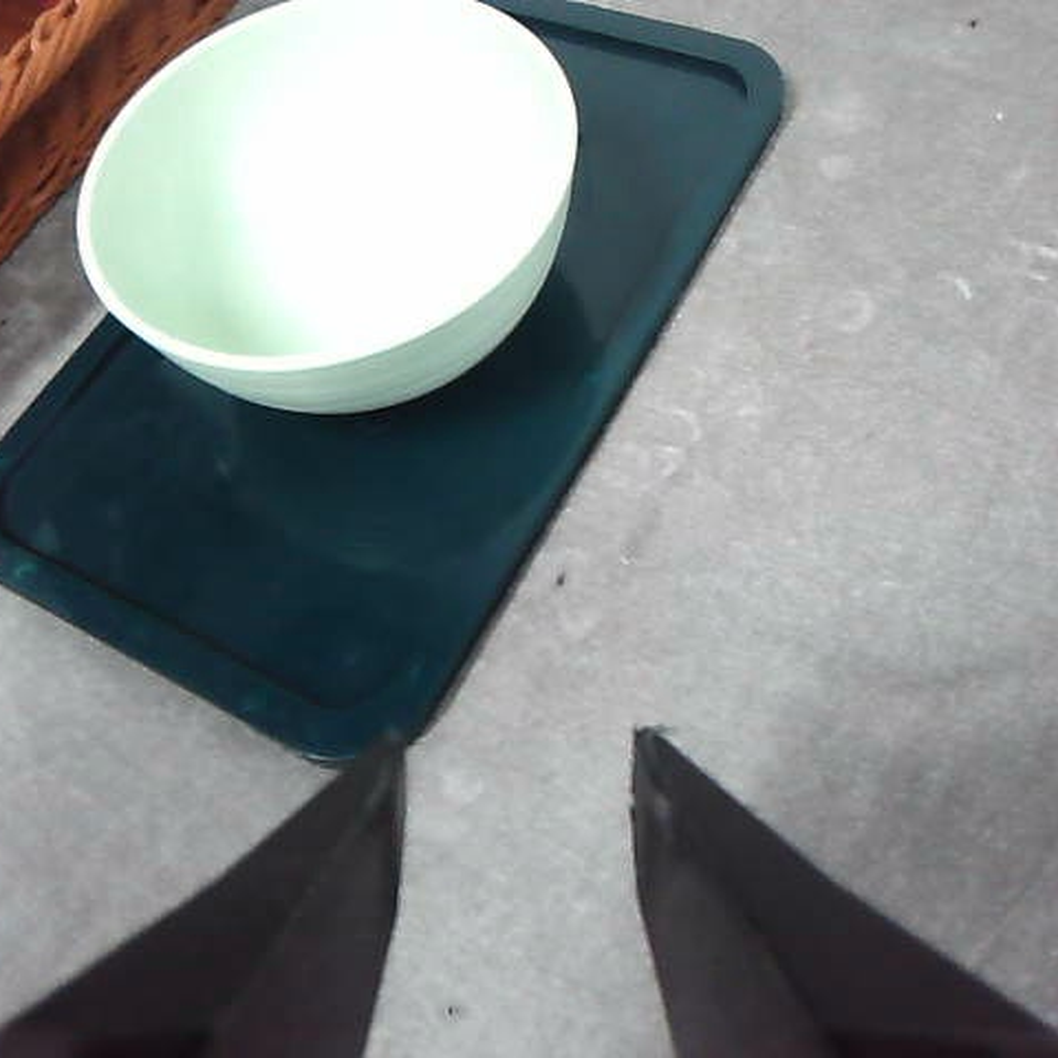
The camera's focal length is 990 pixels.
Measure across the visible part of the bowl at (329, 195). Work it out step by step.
Actual span ≈ 13.0 cm
Opposite edges: (78, 207), (567, 207)
Span in the image = 567 − 78 = 489 px
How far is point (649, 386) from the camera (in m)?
0.288
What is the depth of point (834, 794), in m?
0.232
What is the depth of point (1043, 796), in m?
0.225
